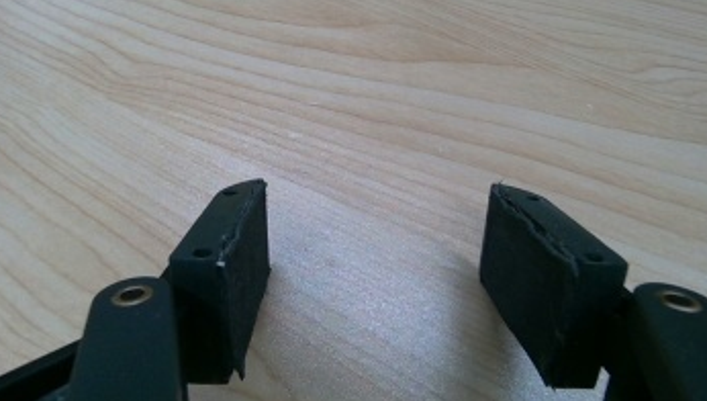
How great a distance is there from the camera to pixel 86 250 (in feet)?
0.35

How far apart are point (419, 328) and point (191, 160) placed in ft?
0.25

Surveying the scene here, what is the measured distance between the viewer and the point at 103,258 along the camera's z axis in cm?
10.6

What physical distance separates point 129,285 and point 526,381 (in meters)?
0.08

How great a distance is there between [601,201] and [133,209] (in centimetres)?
12.6

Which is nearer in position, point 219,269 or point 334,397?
point 219,269

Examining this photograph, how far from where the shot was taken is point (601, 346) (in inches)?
2.63

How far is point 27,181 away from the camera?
118 millimetres

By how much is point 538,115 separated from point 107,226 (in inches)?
5.09

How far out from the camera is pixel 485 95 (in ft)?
0.48

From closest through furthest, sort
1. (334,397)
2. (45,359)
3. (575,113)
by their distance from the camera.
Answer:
(45,359) → (334,397) → (575,113)

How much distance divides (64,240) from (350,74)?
9.7 cm

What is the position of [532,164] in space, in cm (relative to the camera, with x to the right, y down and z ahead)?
(5.1, -1.0, 12.9)

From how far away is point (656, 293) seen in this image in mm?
63

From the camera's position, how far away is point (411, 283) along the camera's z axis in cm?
10.6

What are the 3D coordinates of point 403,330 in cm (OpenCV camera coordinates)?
(1.1, 2.9, 10.0)

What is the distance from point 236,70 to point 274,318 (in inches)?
3.47

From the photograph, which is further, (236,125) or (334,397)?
(236,125)

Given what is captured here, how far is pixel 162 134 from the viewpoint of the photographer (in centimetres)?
13.0

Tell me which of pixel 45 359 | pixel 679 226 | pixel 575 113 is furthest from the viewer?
pixel 575 113

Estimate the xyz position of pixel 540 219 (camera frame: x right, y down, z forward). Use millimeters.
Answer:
(31, 3, 75)

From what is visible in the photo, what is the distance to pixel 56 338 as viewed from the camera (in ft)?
0.31
